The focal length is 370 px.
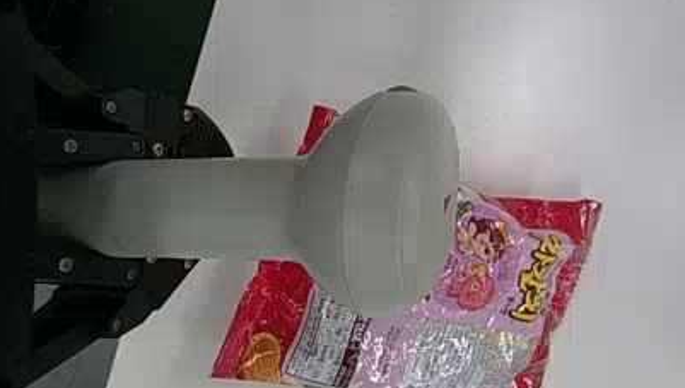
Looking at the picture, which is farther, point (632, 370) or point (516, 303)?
point (632, 370)

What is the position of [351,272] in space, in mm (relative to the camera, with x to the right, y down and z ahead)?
(2, 22, 103)

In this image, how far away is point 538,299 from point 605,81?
0.738ft

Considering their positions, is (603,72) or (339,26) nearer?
(339,26)

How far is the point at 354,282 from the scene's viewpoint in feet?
0.341

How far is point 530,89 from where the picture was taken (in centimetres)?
31.9

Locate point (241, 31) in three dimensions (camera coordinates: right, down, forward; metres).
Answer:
(-0.071, -0.114, 0.260)

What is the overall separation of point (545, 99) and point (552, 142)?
0.125 feet

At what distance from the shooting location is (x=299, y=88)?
0.269 meters

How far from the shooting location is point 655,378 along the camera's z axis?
36.3cm

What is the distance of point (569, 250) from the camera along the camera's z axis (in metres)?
0.270

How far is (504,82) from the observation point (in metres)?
0.312

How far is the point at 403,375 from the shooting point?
23.7cm

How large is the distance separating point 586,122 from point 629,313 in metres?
0.190

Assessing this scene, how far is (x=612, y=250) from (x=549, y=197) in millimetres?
91

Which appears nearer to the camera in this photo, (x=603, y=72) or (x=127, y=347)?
(x=127, y=347)

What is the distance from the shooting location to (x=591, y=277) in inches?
13.33
